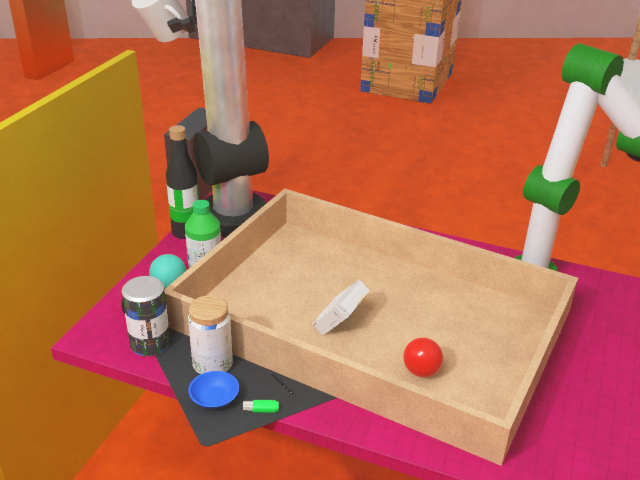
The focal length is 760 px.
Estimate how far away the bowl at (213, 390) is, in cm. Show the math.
Physical span ≈ 7.5 cm
Endpoints: (189, 390), (238, 390)
Span in pixels = 238 - 189 = 49 px
Depth = focal length × physical span / span in pixels = 760 × 7.5 / 49 = 116.3 cm
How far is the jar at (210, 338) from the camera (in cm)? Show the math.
Physical span ≈ 12.0 cm
Endpoints: (207, 295), (213, 370)
Span in pixels = √((213 - 207)² + (370 - 295)²) = 75 px
Depth = focal length × physical span / span in pixels = 760 × 12.0 / 75 = 121.6 cm
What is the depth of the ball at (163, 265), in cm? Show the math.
Physical span ≈ 5.1 cm
Endpoints: (156, 258), (176, 278)
Span in pixels = √((176 - 156)² + (278 - 258)²) = 28 px
Depth = focal length × physical span / span in pixels = 760 × 5.1 / 28 = 138.4 cm
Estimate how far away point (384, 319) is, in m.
1.34
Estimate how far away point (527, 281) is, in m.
1.37
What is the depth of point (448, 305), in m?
1.38
